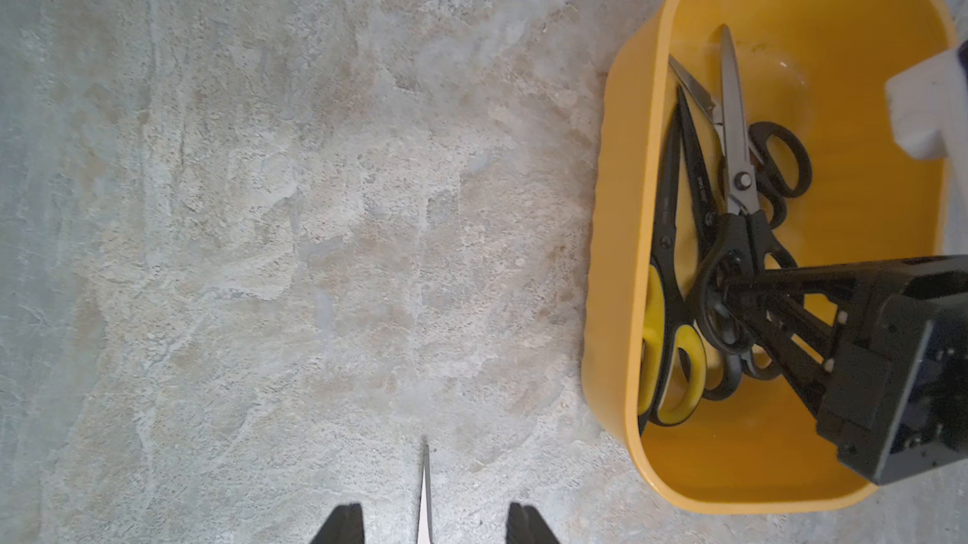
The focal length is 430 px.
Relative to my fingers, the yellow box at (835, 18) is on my right.
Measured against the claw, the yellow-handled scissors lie right.
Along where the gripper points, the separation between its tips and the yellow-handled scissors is 135 millimeters.
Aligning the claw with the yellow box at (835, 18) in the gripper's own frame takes 201 millimeters right and 98 millimeters up.
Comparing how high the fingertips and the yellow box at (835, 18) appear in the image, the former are lower.
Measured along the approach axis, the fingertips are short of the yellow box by 187 millimeters.
